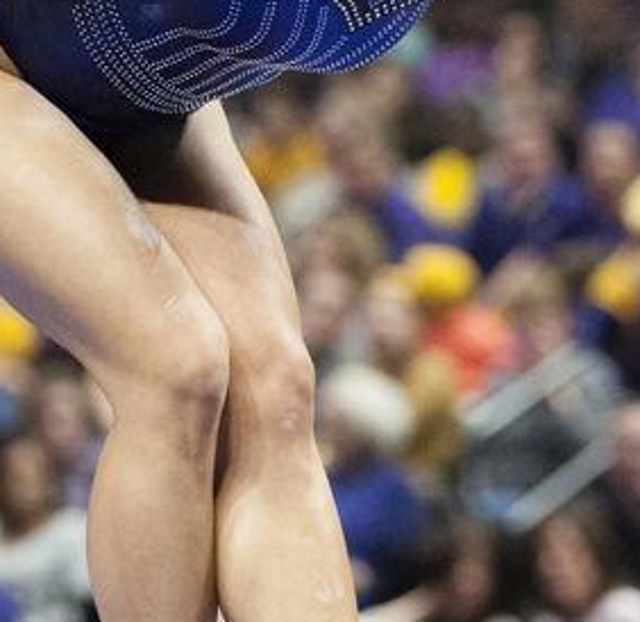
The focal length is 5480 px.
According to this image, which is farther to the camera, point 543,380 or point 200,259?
point 543,380

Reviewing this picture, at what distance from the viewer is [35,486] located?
14.1m

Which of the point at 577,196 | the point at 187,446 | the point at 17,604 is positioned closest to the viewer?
the point at 187,446

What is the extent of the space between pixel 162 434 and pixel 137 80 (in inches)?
24.3

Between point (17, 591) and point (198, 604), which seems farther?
point (17, 591)

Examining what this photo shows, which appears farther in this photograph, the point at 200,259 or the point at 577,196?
the point at 577,196

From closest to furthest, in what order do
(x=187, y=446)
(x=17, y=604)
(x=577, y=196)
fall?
1. (x=187, y=446)
2. (x=17, y=604)
3. (x=577, y=196)

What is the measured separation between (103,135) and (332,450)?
6.90m

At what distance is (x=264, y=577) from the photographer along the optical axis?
21.9 feet

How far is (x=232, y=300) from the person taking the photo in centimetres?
705

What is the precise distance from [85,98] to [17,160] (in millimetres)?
384

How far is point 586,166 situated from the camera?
16579 mm

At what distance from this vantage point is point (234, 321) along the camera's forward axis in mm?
7018

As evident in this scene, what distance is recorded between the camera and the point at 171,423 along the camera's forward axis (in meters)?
6.59

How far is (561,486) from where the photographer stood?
14.5 metres

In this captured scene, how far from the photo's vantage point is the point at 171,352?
6.56 meters

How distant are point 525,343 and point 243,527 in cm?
863

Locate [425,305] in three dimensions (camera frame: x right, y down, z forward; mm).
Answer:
(306, -17, 15923)

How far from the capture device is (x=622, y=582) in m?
13.1

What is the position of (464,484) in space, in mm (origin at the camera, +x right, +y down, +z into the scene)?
(386, 465, 14710)

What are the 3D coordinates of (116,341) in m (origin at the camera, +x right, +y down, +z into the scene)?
(-0.24, 0.04, 6.59)

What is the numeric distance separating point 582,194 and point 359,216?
2.48 feet

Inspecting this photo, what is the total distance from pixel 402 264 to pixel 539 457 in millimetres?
1841
